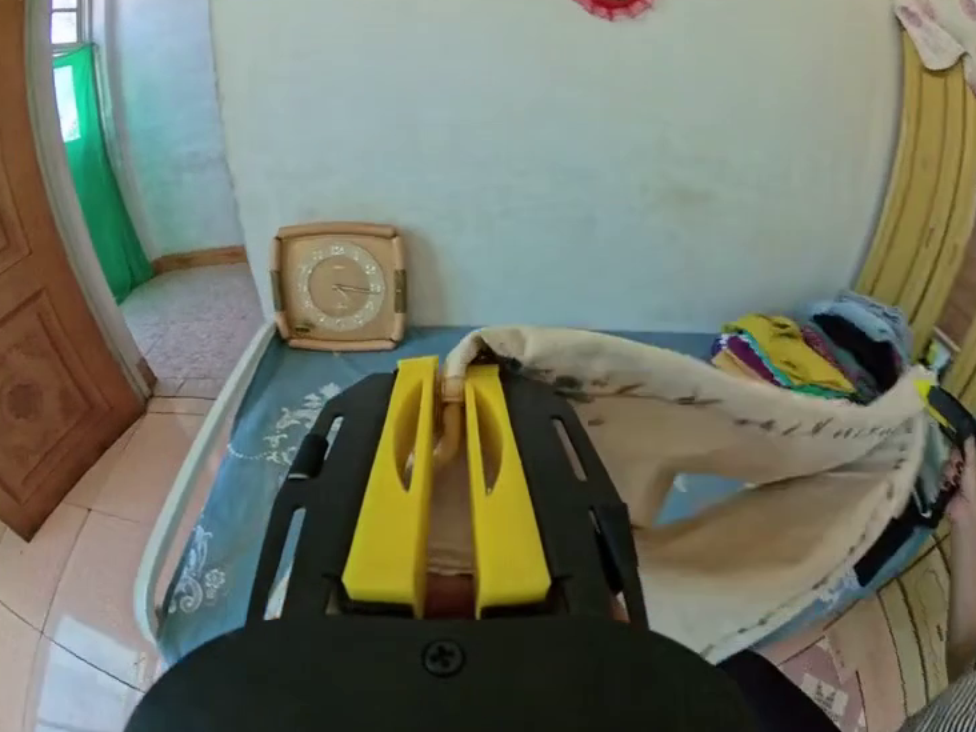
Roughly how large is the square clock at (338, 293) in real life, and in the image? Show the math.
Actual size ≈ 36.6 cm
Edge pixels: (338, 223), (338, 350)
Apparent size = 350 - 223 = 127 px
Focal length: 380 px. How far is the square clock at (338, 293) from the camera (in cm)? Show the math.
Depth = focal length × actual size / apparent size = 380 × 36.6 / 127 = 109.5 cm
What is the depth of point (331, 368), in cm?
103.6
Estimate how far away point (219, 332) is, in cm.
210.0
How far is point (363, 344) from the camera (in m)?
1.09
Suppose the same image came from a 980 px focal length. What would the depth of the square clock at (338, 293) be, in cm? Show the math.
Depth = focal length × actual size / apparent size = 980 × 36.6 / 127 = 282.4 cm
